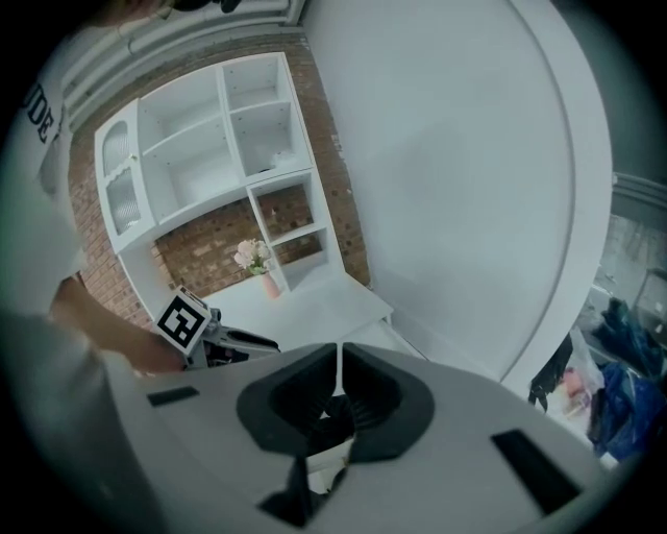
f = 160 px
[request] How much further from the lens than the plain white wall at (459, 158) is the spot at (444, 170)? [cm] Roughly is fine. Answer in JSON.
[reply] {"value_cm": 7}
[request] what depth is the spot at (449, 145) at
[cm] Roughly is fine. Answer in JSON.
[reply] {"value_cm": 37}
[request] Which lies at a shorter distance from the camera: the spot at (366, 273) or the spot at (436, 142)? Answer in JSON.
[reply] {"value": "spot at (436, 142)"}
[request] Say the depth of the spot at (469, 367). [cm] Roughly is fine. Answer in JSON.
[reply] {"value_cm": 58}
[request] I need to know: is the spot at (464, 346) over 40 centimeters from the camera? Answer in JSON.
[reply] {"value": true}
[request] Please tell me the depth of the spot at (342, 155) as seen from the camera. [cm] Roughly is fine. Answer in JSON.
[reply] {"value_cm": 92}
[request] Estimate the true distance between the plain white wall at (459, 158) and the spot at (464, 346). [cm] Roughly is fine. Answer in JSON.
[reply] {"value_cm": 80}
